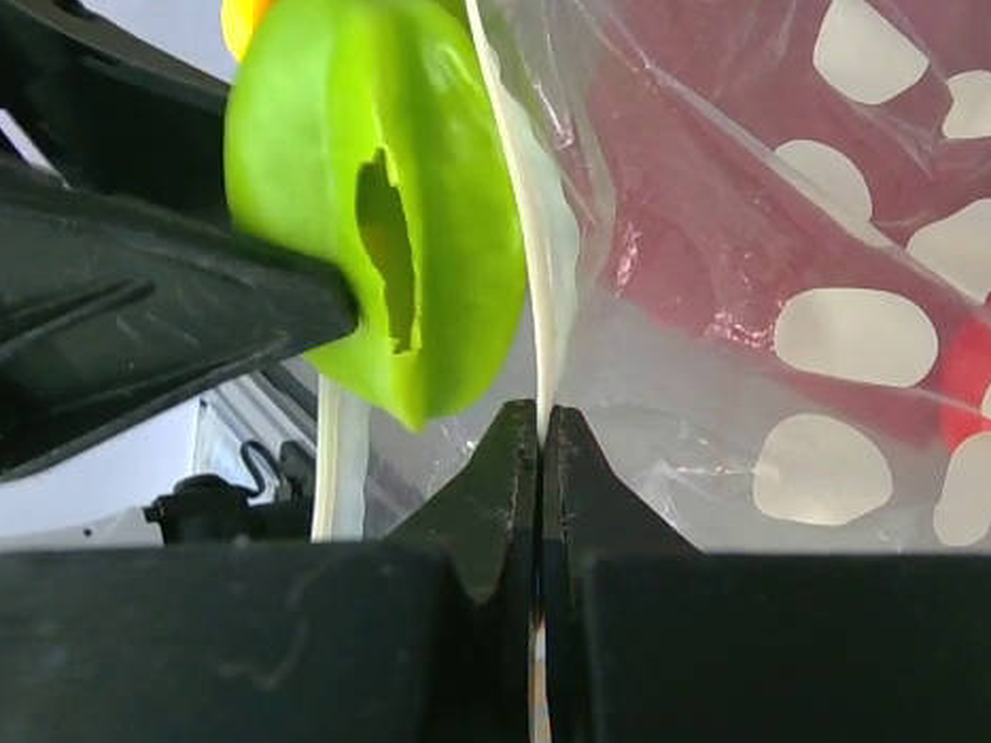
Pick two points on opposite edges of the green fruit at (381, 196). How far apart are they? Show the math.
True span ≈ 5.1 cm
Edges: (246, 231), (503, 165)
Apparent span = sqrt((503 - 246)^2 + (231 - 165)^2) = 265 px
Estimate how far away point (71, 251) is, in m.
0.140
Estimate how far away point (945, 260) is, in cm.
27.3
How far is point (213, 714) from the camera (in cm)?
3.1
